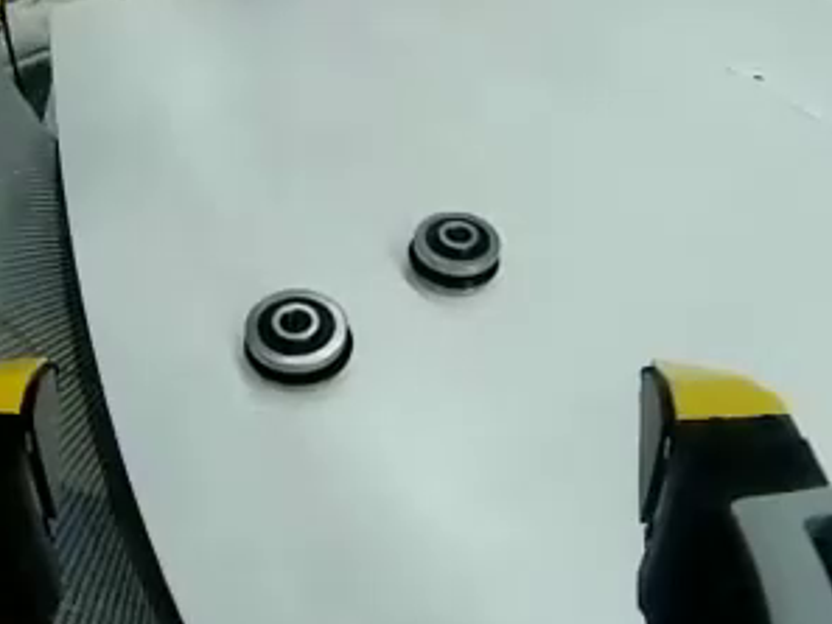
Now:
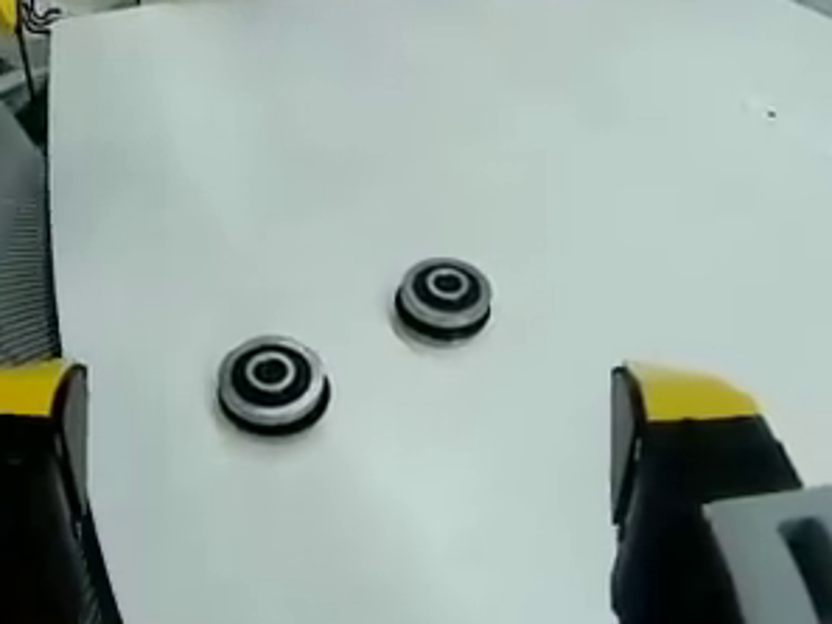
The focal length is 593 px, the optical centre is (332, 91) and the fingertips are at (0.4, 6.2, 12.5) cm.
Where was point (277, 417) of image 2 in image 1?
[303, 366]
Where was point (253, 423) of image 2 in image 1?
[280, 373]
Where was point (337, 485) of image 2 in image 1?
[362, 437]
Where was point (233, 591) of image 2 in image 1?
[272, 541]
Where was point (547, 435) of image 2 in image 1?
[562, 379]
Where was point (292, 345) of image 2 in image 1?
[315, 297]
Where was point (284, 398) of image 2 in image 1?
[310, 347]
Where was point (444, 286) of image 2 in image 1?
[455, 237]
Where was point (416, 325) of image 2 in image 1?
[429, 275]
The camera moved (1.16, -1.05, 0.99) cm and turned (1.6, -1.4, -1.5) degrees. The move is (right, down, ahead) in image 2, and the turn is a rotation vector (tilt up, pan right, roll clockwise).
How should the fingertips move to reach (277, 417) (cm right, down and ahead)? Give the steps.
In image 1: (303, 366)
Lens distortion: too large to triangulate
Depth ≈ 19.5 cm
Right of the camera ≈ -2.1 cm
Down from the camera ≈ 12.1 cm
Offset = (right, down, depth) - fingertips = (-2.1, 12.1, 19.5) - (0.4, 6.2, 12.5) = (-2.5, 5.9, 7.0) cm
If I closed now, would that point be between the fingertips? no
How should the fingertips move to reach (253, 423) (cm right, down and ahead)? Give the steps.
In image 1: (280, 373)
Lens distortion: too large to triangulate
Depth ≈ 19.5 cm
Right of the camera ≈ -3.0 cm
Down from the camera ≈ 12.4 cm
Offset = (right, down, depth) - fingertips = (-3.0, 12.4, 19.5) - (0.4, 6.2, 12.5) = (-3.4, 6.2, 7.0) cm
If I closed now, would that point be between the fingertips? no
